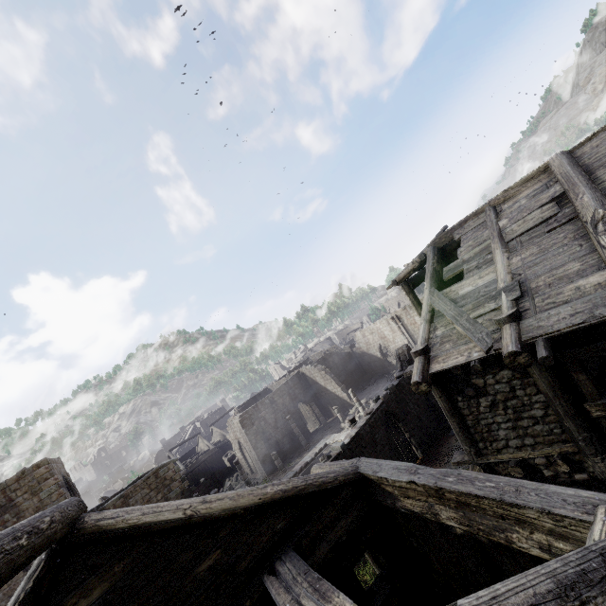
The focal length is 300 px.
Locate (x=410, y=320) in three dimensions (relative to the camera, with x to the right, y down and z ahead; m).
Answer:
(12.98, 2.12, 36.59)

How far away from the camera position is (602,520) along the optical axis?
2.88 metres

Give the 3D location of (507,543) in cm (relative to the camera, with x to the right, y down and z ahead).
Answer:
(261, 307, 387)

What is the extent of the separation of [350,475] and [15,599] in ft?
17.0

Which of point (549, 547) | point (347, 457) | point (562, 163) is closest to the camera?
point (549, 547)

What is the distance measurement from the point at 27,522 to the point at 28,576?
4.90 ft

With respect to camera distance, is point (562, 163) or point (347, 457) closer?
point (562, 163)

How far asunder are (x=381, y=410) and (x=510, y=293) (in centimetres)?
1211

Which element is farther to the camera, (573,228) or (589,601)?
(573,228)

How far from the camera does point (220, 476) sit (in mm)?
38000

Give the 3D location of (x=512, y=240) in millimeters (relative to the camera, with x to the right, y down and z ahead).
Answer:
(6008, -1777, 8680)

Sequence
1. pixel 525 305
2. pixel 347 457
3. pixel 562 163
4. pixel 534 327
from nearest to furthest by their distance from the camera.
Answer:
1. pixel 534 327
2. pixel 525 305
3. pixel 562 163
4. pixel 347 457

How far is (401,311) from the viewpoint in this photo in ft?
121

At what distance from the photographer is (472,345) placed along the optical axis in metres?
7.57

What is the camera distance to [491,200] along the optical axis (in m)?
10.3

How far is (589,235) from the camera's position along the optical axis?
661 centimetres

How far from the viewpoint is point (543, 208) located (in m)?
8.28

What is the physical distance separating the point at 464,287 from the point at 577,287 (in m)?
3.04

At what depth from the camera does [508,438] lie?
25.6 ft

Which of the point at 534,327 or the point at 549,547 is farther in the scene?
the point at 534,327

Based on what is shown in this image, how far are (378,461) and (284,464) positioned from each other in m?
29.8

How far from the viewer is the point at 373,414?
17203 millimetres

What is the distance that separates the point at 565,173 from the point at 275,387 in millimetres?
41732
